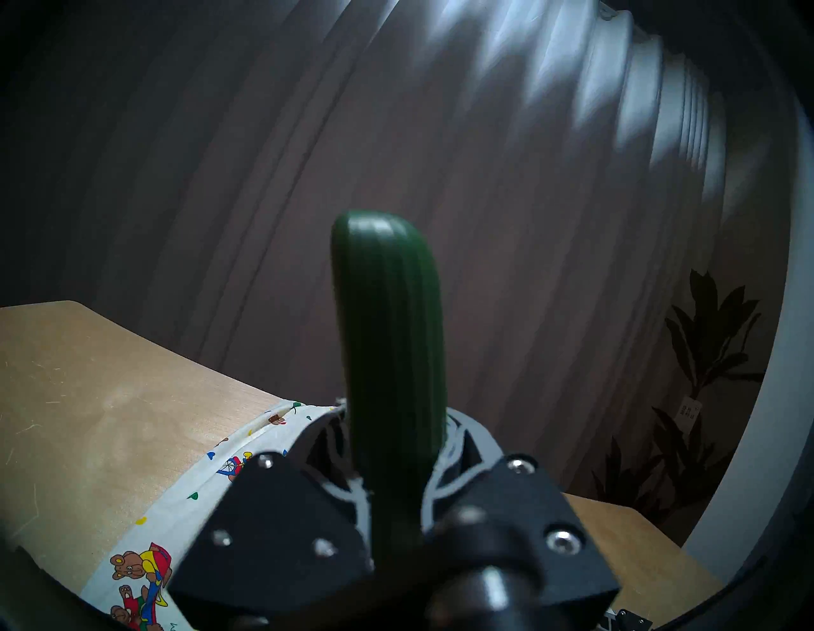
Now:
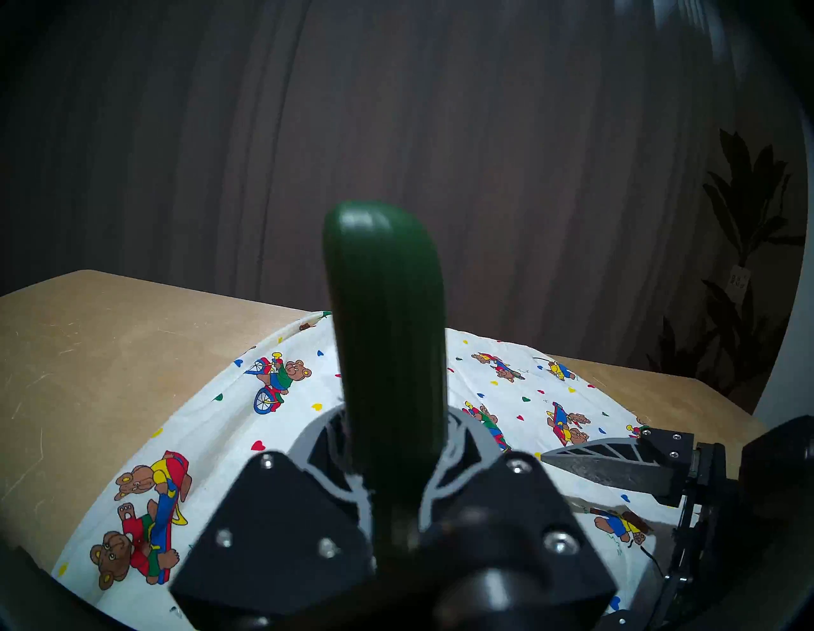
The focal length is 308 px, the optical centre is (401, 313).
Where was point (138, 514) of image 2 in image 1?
[134, 595]
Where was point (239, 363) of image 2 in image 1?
[212, 456]
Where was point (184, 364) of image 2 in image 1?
[160, 444]
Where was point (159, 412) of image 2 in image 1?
[138, 494]
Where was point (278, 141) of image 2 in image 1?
[285, 212]
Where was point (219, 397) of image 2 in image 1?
[195, 496]
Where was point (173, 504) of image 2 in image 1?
[157, 589]
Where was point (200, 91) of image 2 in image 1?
[223, 145]
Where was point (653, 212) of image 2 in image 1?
[613, 339]
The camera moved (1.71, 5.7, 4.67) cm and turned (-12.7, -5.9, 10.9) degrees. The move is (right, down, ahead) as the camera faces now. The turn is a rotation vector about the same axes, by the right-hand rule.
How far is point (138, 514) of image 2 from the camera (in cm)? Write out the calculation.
Match in image 1: (134, 595)
Lens distortion: too large to triangulate
Estimated depth ≈ 11.0 cm
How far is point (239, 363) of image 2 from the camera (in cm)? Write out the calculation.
Match in image 1: (212, 456)
Lens distortion: too large to triangulate
Estimated depth ≈ 26.8 cm
